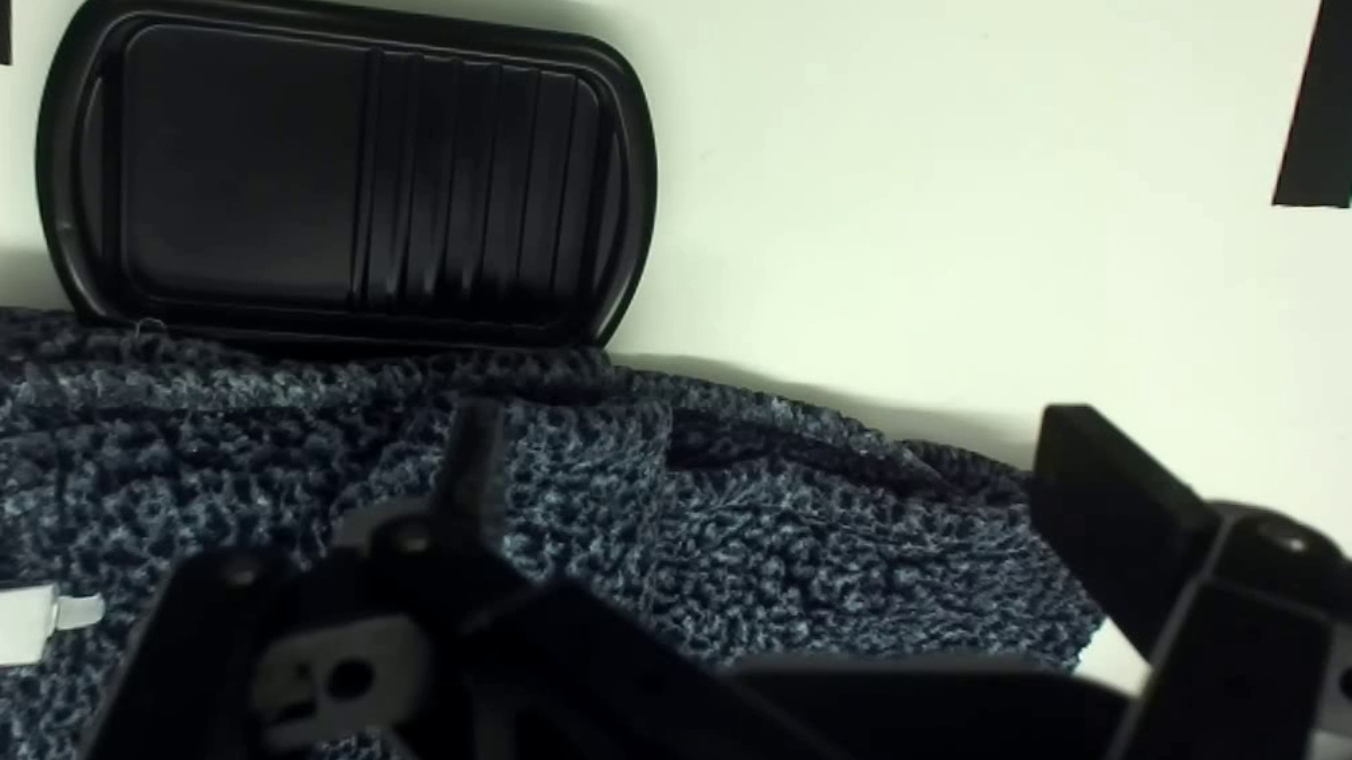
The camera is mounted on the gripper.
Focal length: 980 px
<question>Any idea how wide the black tray is? Reply in plain English.</question>
<answer>The real width of the black tray is roughly 15.0 cm.</answer>
<question>Please tell me how long the black tray is. Reply in plain English.</question>
<answer>The length of the black tray is about 26.5 cm.</answer>
